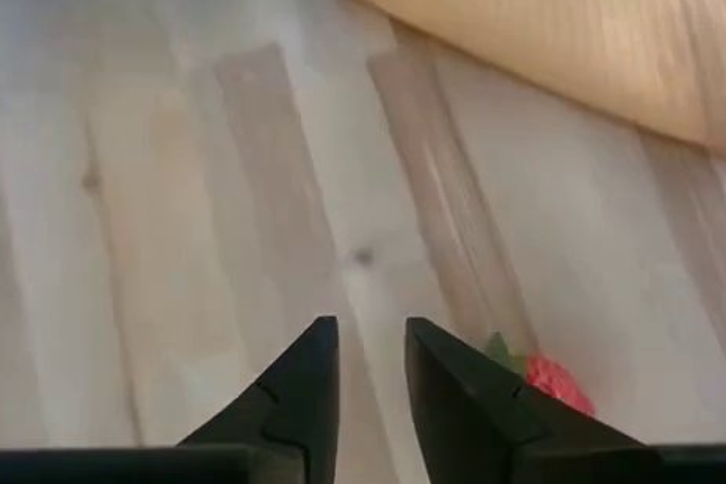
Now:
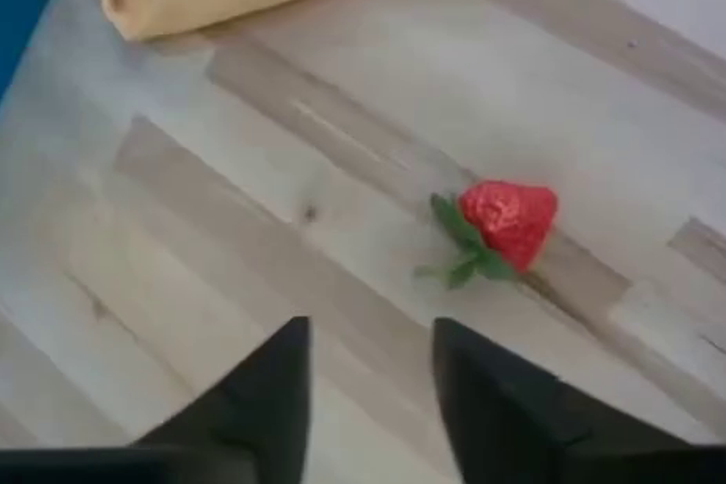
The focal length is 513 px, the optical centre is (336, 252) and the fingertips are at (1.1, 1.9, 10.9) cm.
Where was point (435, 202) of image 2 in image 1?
[494, 342]
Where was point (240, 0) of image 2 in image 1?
[456, 22]
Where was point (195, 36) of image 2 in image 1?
[384, 20]
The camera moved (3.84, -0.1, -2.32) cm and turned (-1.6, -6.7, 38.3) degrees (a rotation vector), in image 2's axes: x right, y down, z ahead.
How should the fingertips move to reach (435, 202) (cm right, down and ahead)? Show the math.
Match in image 1: (494, 342)
Lens distortion: small
Corrected for the turn = (494, 342) rotated by (1.6, 6.7, -38.3) degrees = (577, 190)
Shift in x = 577 - 435 = 142 px
Pixels from centre = 577 - 336 = 241 px
Depth = (focal length × move right - pixels from centre × move ahead) / shift = (513 × 3.84 - 241 × (-2.32)) / 142 = (1969.92 - (-559.12)) / 142 = 2529.04 / 142 = 17.8 cm
Right of the camera = (x - centre x) × depth / focal length = (435 - 336) × 17.8 / 513 = 3.4 cm
Down from the camera = (y - centre y) × depth / focal length = (202 - 252) × 17.8 / 513 = -1.7 cm
Offset = (right, down, depth) - fingertips = (3.4, -1.7, 17.8) - (1.1, 1.9, 10.9) = (2.3, -3.6, 6.9) cm
Between the fingers? no
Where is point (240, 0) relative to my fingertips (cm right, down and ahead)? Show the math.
Match in image 1: (456, 22)
Lens distortion: small
Corrected for the turn = (456, 22) rotated by (1.6, 6.7, -38.3) degrees = (338, -44)
Shift in x = 338 - 240 = 98 px
Pixels from centre = 338 - 336 = 2 px
Depth = (focal length × move right - pixels from centre × move ahead) / shift = (513 × 3.84 - 2 × (-2.32)) / 98 = (1969.92 - (-4.64)) / 98 = 1974.56 / 98 = 20.1 cm
Right of the camera = (x - centre x) × depth / focal length = (240 - 336) × 20.1 / 513 = -3.8 cm
Down from the camera = (y - centre y) × depth / focal length = (0 - 252) × 20.1 / 513 = -9.9 cm
Offset = (right, down, depth) - fingertips = (-3.8, -9.9, 20.1) - (1.1, 1.9, 10.9) = (-4.9, -11.8, 9.2) cm
Between the fingers? no
